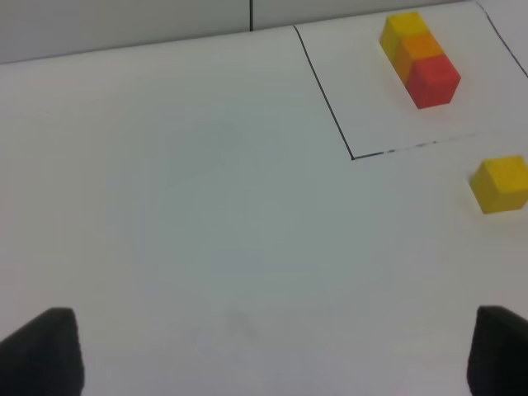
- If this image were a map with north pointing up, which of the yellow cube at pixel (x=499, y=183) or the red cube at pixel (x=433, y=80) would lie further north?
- The red cube.
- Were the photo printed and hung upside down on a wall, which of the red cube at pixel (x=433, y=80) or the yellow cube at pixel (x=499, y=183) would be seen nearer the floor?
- The red cube.
